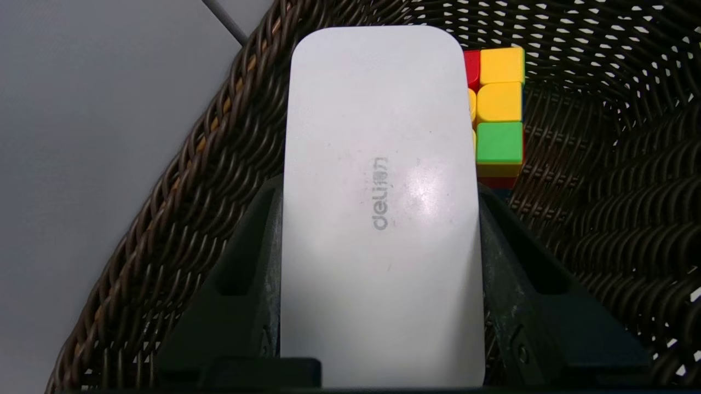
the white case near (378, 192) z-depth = 0.11 metres
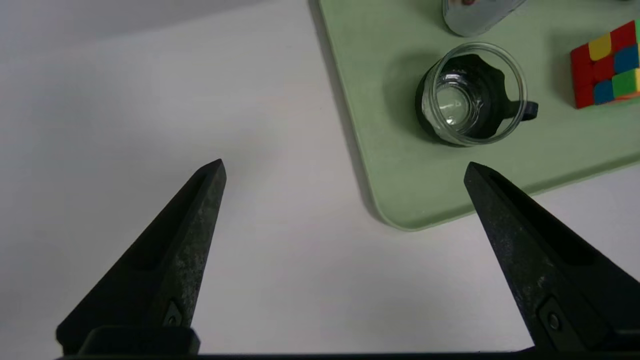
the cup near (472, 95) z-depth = 0.28 metres
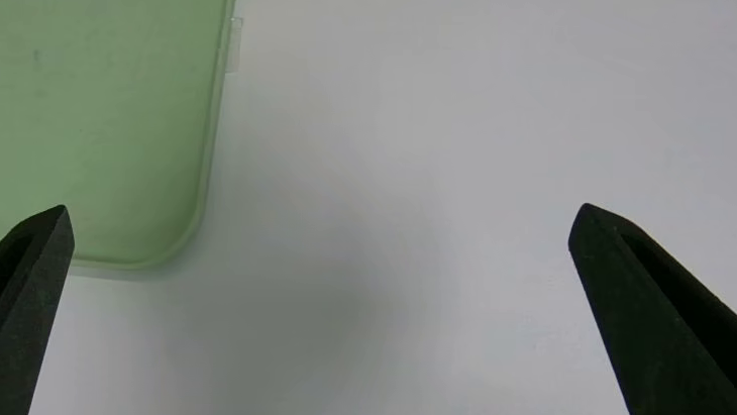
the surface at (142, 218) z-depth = 0.31 metres
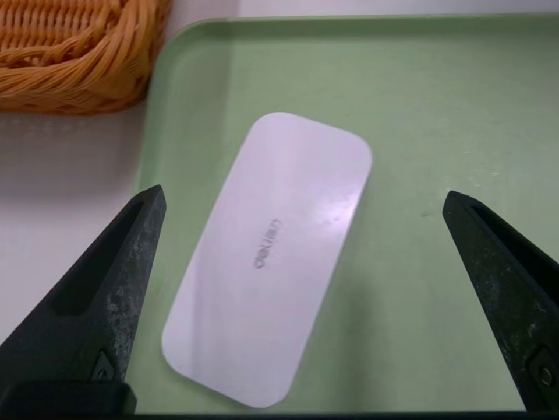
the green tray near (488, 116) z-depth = 0.20 metres
